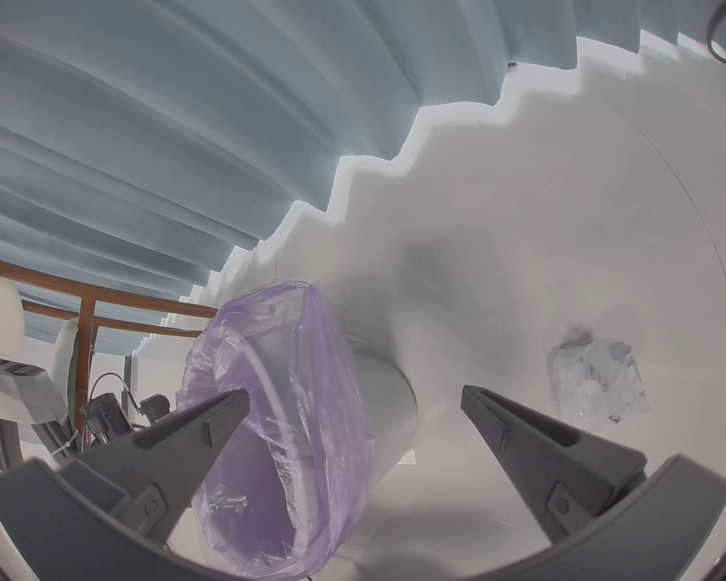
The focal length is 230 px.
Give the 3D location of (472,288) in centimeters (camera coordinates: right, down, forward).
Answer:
(15.3, -0.2, 30.7)

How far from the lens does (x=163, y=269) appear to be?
1.980 ft

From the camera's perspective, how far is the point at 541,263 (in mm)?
259

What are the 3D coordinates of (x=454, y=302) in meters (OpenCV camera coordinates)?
(0.130, 0.018, 0.318)

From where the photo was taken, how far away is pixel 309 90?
0.285 meters

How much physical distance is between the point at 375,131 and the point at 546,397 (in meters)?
0.466

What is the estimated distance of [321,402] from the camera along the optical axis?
0.433 feet

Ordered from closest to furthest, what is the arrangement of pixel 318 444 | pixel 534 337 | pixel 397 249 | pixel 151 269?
1. pixel 318 444
2. pixel 534 337
3. pixel 397 249
4. pixel 151 269

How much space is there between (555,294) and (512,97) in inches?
14.82

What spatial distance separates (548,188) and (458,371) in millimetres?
292

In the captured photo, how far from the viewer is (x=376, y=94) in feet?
0.981

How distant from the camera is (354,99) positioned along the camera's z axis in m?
0.282

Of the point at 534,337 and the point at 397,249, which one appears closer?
the point at 534,337

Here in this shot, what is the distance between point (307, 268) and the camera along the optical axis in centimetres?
50.3

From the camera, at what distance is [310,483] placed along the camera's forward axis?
0.344ft

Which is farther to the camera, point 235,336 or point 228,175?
point 228,175

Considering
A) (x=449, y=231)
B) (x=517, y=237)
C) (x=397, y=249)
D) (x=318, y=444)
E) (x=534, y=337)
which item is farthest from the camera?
(x=397, y=249)

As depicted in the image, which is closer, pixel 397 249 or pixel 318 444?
pixel 318 444

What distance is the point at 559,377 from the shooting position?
22.0 cm

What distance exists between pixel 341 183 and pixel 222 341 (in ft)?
1.497

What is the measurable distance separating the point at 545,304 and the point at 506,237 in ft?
0.347

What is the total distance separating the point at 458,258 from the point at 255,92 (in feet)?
1.423

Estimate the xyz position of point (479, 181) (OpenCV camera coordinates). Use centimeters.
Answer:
(18.8, -17.3, 32.8)
